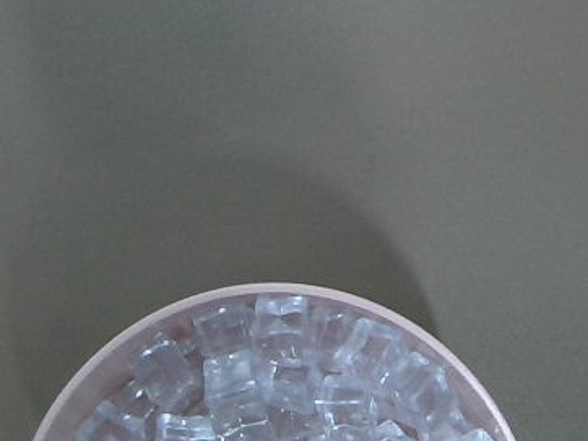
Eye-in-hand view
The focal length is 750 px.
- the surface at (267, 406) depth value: 33 centimetres
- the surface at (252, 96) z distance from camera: 38 centimetres
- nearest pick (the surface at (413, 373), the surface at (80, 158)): The surface at (413, 373)
